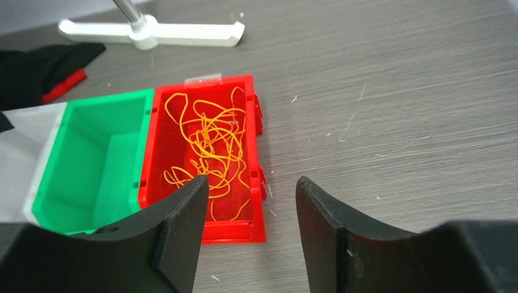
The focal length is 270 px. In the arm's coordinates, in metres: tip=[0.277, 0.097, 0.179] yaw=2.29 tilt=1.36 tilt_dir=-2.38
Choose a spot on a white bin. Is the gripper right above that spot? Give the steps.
White bin: pixel (27, 140)
Going straight down, the gripper lands at: (281, 233)
Gap right in the picture ≈ -0.366 m
Gap up in the picture ≈ 0.139 m
Picture right, in the arm's axes = (cos(yaw), sin(yaw)) = (cos(2.29), sin(2.29)) = (-0.659, 0.752)
Picture up, in the arm's axes = (-sin(yaw), cos(yaw)) = (-0.752, -0.659)
Move = gap right × picture right + gap up × picture up = -0.366 × (-0.659, 0.752) + 0.139 × (-0.752, -0.659) = (0.137, -0.367) m
Goal = tip + move = (0.277, 0.097) + (0.137, -0.367) = (0.414, -0.270) m
Length of the move = √(0.137² + (-0.367)²) = 0.392 m
Lined up (within 0.02 m)? 0.392 ≥ 0.02, so no
